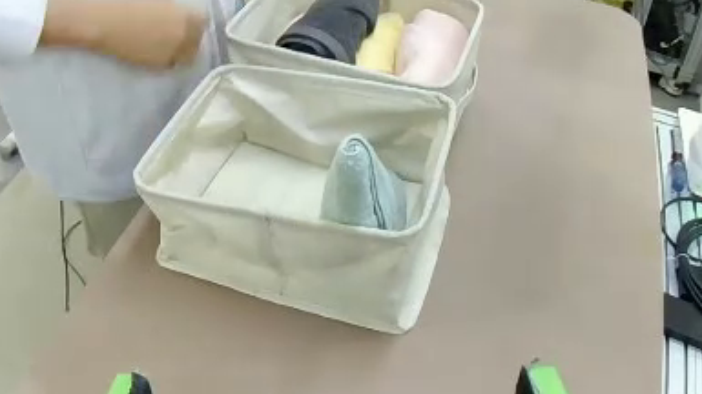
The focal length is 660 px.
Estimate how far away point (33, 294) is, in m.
1.719
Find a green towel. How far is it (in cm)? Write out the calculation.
Position in the image: (363, 196)
Opposite edges: (362, 224), (371, 148)
Apparent span = sqrt((371 - 362)^2 + (224 - 148)^2) = 77 px
True span: about 6.7 cm
Depth = focal length * true span / apparent span = 660 * 6.7 / 77 = 57.4 cm
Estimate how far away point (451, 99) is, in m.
0.720
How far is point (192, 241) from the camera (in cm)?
64.1
